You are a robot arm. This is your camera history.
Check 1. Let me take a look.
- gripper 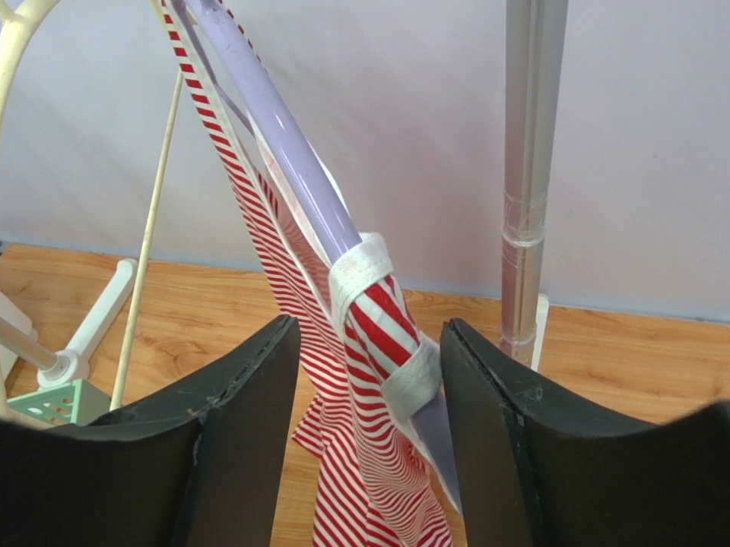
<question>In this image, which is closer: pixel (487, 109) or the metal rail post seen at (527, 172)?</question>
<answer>metal rail post seen at (527, 172)</answer>
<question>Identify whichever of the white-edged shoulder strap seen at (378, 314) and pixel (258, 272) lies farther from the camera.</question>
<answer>pixel (258, 272)</answer>
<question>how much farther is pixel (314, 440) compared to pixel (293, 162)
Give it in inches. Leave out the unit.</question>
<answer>16.3</answer>
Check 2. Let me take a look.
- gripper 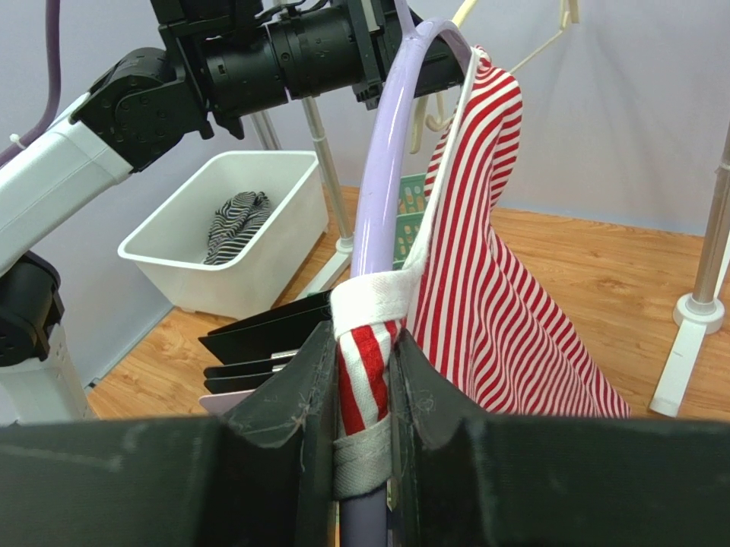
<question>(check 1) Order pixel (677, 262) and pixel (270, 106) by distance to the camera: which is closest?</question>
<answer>pixel (270, 106)</answer>
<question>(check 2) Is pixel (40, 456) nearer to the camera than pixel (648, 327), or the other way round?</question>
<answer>pixel (40, 456)</answer>
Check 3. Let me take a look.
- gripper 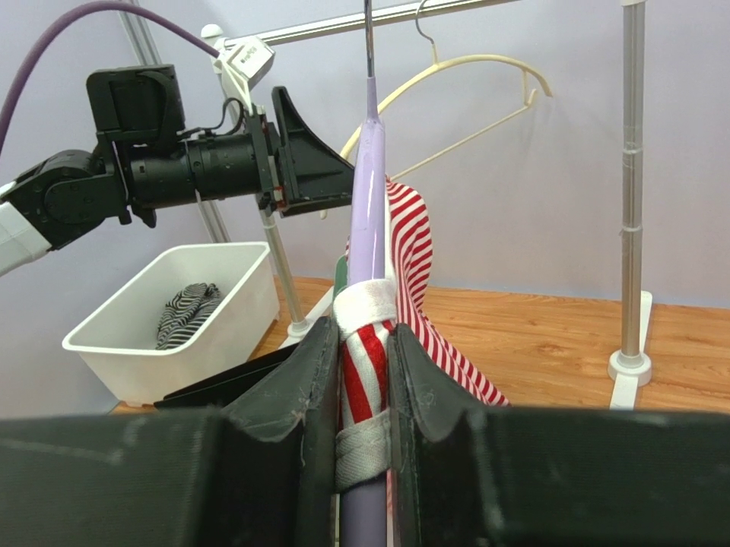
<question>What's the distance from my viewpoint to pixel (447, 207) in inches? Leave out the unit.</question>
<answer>37.3</answer>
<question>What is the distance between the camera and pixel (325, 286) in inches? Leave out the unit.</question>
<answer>45.2</answer>
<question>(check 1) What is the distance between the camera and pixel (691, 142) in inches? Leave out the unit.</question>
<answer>16.1</answer>
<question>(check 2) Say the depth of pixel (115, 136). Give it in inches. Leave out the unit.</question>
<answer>13.7</answer>
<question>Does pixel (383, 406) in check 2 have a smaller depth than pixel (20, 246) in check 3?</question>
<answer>yes</answer>
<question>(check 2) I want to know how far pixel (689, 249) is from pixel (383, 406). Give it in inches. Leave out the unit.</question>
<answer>33.6</answer>
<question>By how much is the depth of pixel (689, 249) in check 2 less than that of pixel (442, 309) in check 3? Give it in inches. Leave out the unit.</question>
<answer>7.6</answer>
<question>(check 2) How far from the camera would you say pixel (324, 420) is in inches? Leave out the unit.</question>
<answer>3.3</answer>
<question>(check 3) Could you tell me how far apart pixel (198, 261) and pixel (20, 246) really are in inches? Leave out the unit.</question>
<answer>27.7</answer>
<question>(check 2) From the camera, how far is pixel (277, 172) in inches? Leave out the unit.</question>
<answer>40.7</answer>
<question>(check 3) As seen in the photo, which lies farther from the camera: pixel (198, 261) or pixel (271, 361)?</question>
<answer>pixel (198, 261)</answer>
